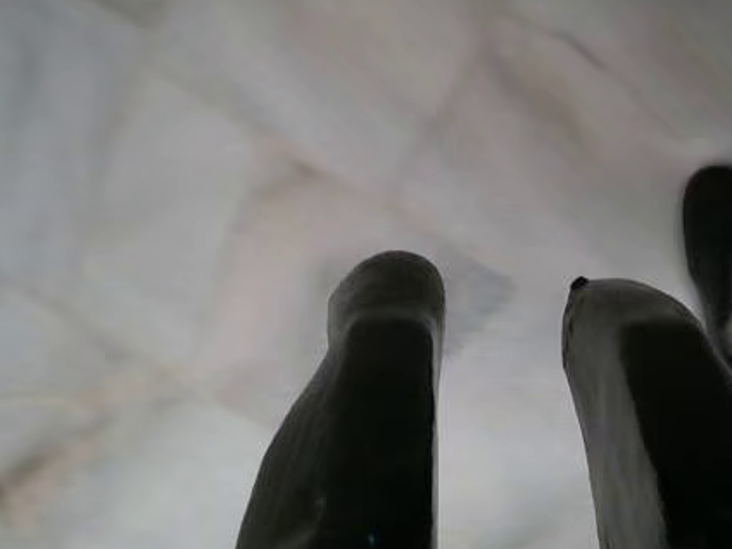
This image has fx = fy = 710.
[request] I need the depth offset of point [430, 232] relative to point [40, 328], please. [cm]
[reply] -17.9cm
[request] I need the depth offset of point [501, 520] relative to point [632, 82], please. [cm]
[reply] 11.1cm
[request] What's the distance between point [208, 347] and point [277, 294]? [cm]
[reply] 9.8cm
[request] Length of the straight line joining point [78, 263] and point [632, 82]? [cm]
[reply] 59.8cm
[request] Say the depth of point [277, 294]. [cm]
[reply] 69.4cm
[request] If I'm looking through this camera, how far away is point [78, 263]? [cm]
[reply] 79.3cm
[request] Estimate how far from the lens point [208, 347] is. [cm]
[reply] 73.2cm
